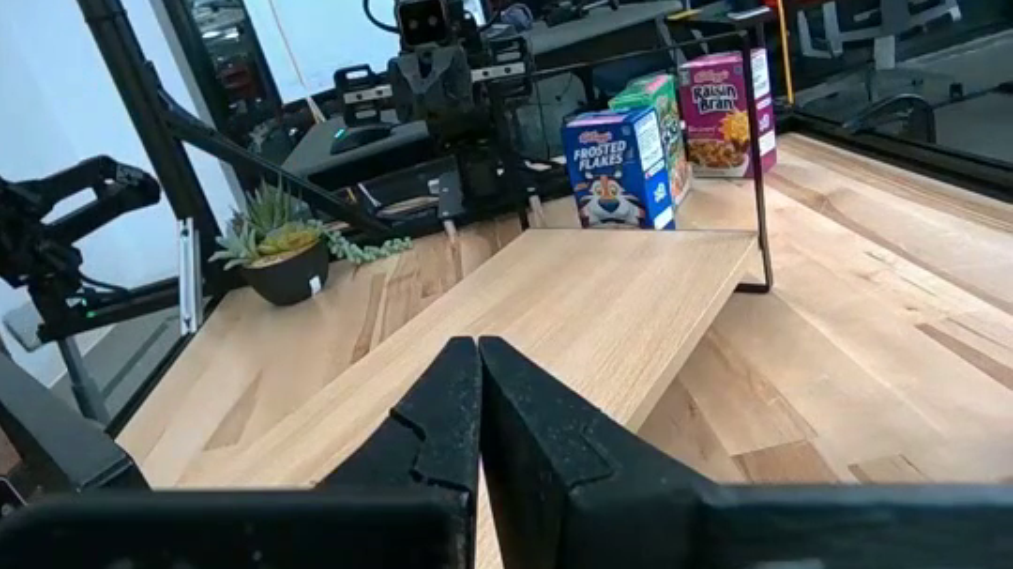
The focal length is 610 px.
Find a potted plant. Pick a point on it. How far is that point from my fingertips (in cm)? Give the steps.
Where the fingertips would meet: pixel (483, 360), depth ≈ 10.9 cm
Potted plant: pixel (276, 245), depth ≈ 67.5 cm
Forward = object depth - fingertip depth = 67.5 - 10.9 = 56.6 cm
Right of the fingertips ≈ -17.3 cm
Down from the fingertips ≈ -3.1 cm
Straight-line distance = √(forward² + right² + down²) = √(56.6² + (-17.3)² + (-3.1)²) = 59.3 cm
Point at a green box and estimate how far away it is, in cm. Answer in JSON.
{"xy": [648, 92], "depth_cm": 52.5}
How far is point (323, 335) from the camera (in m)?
0.592
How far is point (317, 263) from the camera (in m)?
0.688
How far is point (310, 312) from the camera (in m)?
0.656
